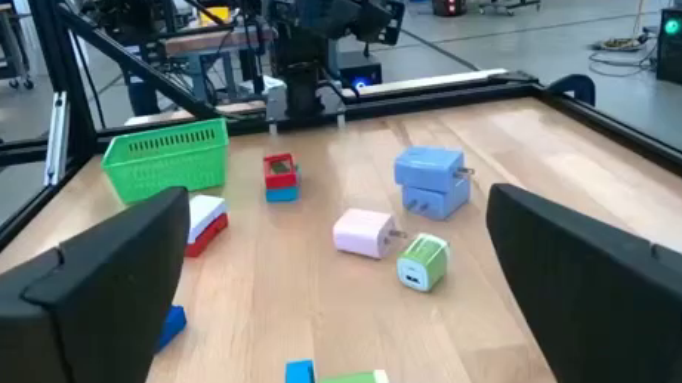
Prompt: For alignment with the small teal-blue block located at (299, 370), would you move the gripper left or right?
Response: Left.

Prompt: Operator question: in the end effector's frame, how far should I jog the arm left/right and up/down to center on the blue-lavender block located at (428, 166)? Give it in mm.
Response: Right 108 millimeters / down 139 millimeters.

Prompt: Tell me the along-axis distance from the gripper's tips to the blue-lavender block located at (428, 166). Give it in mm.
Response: 314 millimeters.

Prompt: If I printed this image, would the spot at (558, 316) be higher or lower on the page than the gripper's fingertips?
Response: Lower.

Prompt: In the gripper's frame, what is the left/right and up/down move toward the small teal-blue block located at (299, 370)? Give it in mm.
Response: Left 12 millimeters / down 171 millimeters.

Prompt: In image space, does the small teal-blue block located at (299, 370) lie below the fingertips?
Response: Yes.

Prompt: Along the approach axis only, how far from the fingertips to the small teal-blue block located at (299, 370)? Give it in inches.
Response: 4.4 inches.

